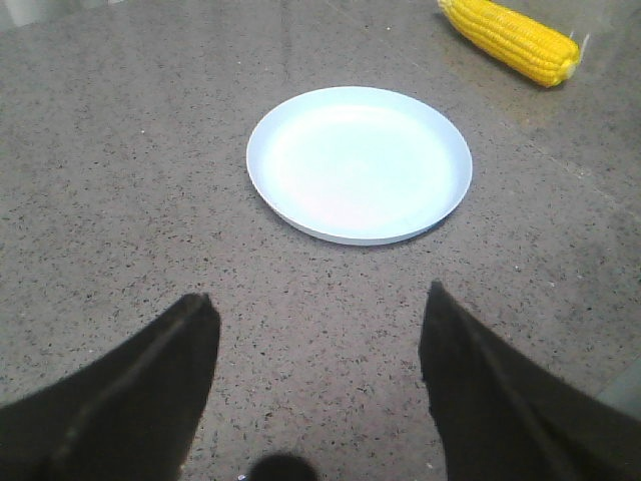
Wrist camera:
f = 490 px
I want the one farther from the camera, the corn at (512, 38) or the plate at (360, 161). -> corn
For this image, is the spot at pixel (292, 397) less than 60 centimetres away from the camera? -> Yes
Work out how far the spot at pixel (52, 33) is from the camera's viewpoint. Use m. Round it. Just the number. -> 0.55
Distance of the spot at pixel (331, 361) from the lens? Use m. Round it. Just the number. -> 0.30
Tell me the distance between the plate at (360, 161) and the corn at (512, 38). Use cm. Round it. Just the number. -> 22
